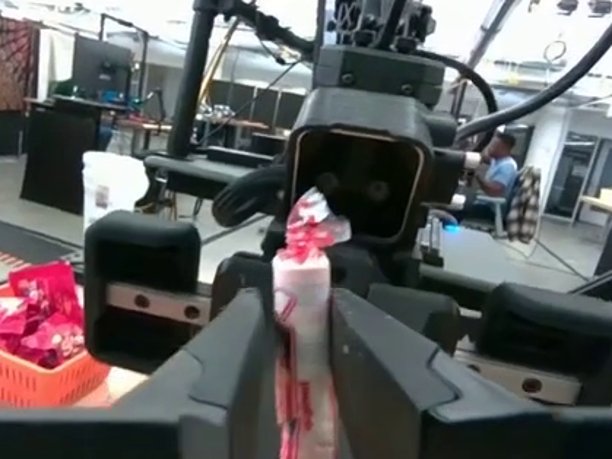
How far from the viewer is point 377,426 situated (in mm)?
80

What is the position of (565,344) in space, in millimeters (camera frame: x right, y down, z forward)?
(83, 37, 163)

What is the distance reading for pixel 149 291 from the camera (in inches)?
6.64

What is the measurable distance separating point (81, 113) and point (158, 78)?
1251 millimetres

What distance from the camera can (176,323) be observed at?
0.176 m

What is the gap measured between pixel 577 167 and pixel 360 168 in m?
5.342

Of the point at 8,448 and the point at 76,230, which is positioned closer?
the point at 8,448

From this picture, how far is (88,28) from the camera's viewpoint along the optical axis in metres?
4.718

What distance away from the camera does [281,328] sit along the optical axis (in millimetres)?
104

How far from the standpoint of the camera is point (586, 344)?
0.524ft

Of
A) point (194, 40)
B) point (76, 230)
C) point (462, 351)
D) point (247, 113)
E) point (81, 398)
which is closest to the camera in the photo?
point (462, 351)

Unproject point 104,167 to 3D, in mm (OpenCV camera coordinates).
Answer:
(-1537, -474, 3451)

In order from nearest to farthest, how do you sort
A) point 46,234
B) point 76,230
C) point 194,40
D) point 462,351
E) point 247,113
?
point 462,351 < point 194,40 < point 46,234 < point 76,230 < point 247,113

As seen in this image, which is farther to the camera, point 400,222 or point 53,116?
point 53,116

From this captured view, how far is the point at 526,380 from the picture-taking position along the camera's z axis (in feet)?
0.532

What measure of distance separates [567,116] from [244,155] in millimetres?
4461

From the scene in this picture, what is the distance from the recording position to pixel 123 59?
432.6 centimetres

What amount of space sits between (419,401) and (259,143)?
128.7 centimetres

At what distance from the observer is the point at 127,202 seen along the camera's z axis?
3.554 m

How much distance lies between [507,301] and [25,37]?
20.135 ft

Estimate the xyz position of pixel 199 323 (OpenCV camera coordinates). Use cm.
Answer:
(-4.0, 3.5, 17.2)

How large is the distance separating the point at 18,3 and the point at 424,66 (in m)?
5.842

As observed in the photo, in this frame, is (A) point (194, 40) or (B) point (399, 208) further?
(A) point (194, 40)
